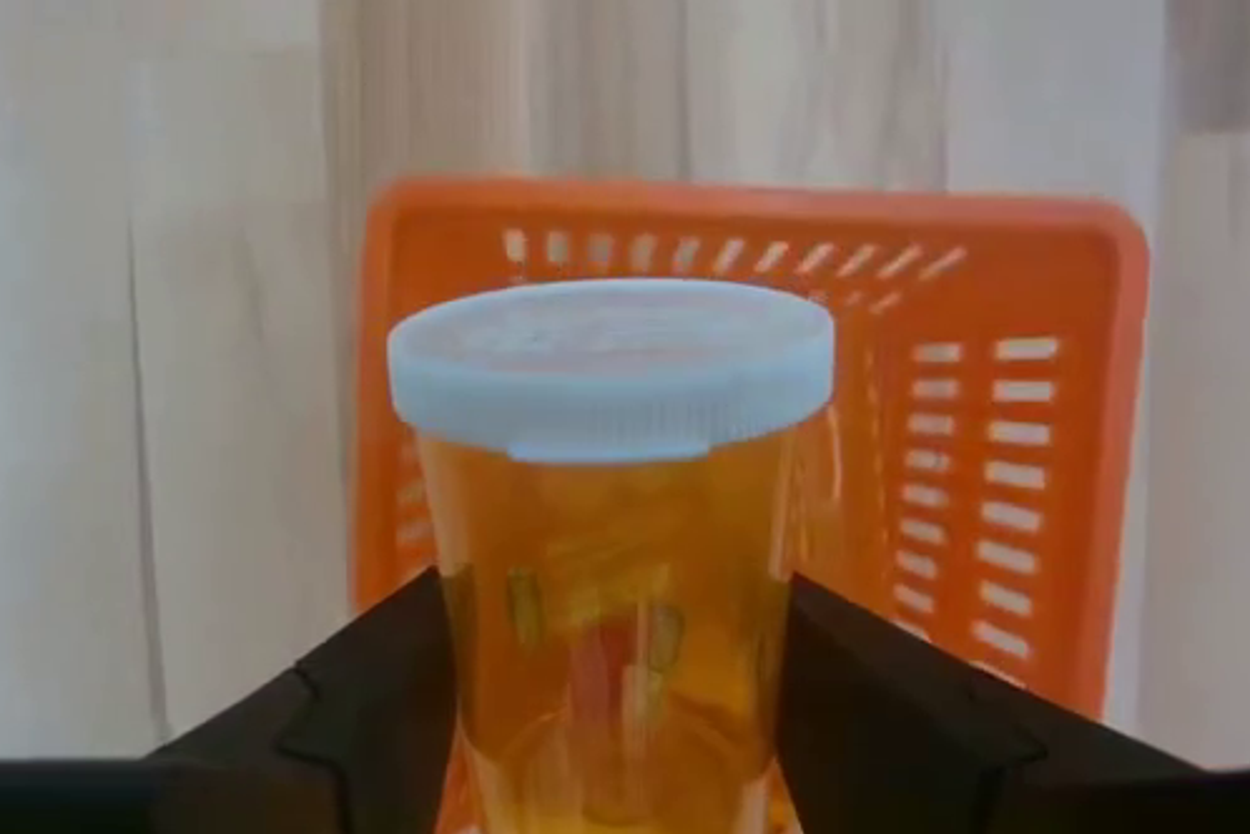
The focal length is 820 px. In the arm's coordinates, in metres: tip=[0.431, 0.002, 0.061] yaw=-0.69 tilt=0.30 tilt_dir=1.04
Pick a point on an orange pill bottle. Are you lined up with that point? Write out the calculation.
Orange pill bottle: pixel (616, 604)
Spot straight below the gripper: (609, 596)
Offset right in the picture ≈ 0.000 m
Offset up in the picture ≈ 0.006 m
Picture right, in the arm's axes = (cos(yaw), sin(yaw)) = (cos(-0.69), sin(-0.69)) = (0.771, -0.637)
Picture up, in the arm's axes = (-sin(yaw), cos(yaw)) = (0.637, 0.771)
Move = offset right * picture right + offset up * picture up = 0.000 * (0.771, -0.637) + 0.006 * (0.637, 0.771) = (0.004, 0.005) m
Target = tip + move = (0.431, 0.002) + (0.004, 0.005) = (0.435, 0.007) m
Distance to move = sqrt(0.004^2 + 0.005^2) = 0.006 m
Lined up (within 0.02 m)? 0.006 < 0.02, so yes
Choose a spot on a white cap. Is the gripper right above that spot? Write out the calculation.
White cap: pixel (608, 365)
Spot straight below the gripper: (609, 596)
Offset right in the picture ≈ -0.002 m
Offset up in the picture ≈ 0.029 m
Picture right, in the arm's axes = (cos(yaw), sin(yaw)) = (cos(-0.69), sin(-0.69)) = (0.771, -0.637)
Picture up, in the arm's axes = (-sin(yaw), cos(yaw)) = (0.637, 0.771)
Move = offset right * picture right + offset up * picture up = -0.002 * (0.771, -0.637) + 0.029 * (0.637, 0.771) = (0.017, 0.024) m
Target = tip + move = (0.431, 0.002) + (0.017, 0.024) = (0.448, 0.026) m
Distance to move = sqrt(0.017^2 + 0.024^2) = 0.029 m
Lined up (within 0.02 m)? 0.029 >= 0.02, so no
